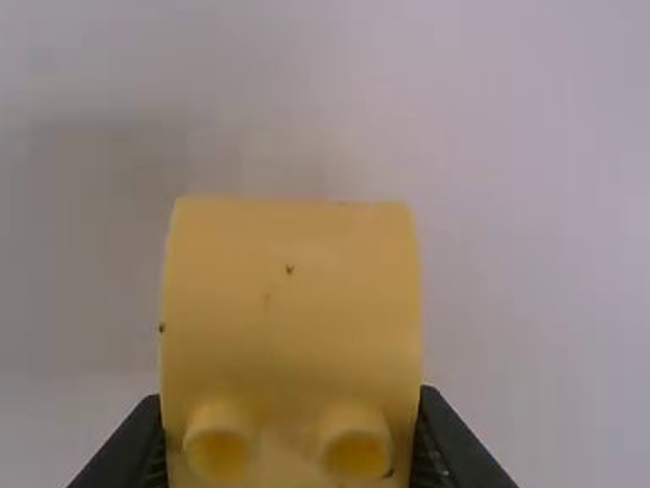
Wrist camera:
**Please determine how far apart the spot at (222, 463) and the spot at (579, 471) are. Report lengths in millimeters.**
100 mm

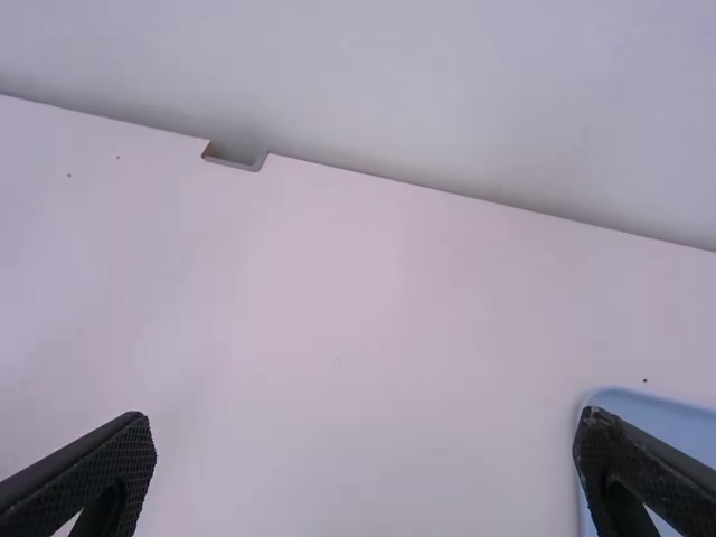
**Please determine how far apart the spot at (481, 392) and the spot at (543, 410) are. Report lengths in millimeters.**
48 mm

